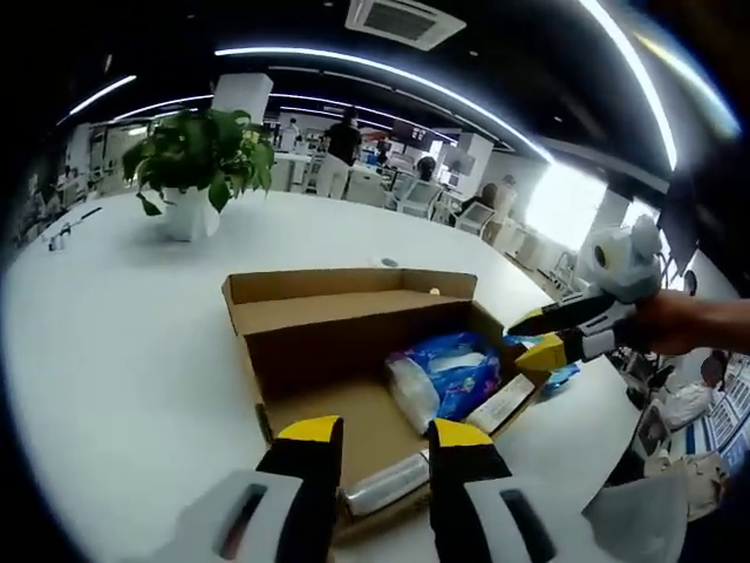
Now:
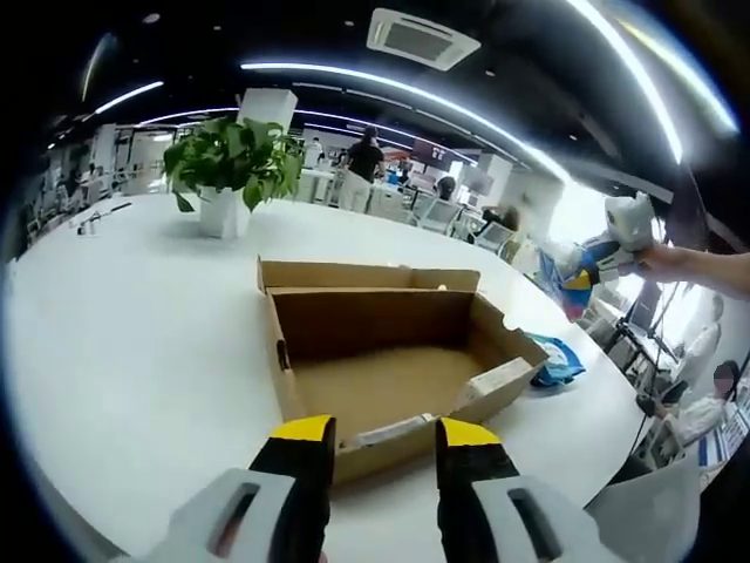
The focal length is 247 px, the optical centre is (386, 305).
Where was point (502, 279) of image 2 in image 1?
[486, 266]
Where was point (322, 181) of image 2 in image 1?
[299, 164]
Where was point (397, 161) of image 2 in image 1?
[376, 141]
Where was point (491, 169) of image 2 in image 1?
[472, 148]
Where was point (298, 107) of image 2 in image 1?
[273, 91]
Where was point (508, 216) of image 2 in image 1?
[490, 196]
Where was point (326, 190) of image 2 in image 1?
[303, 174]
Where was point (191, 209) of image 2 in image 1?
[158, 212]
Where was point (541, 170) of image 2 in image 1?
[525, 150]
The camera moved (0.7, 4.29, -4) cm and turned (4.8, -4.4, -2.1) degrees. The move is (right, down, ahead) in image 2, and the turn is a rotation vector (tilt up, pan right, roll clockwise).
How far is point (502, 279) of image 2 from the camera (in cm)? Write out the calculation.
In image 1: (486, 266)
Lens distortion: too large to triangulate
Depth ≈ 82.5 cm
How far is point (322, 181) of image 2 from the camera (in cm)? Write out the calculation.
In image 1: (299, 164)
Lens distortion: too large to triangulate
Depth ≈ 292.9 cm
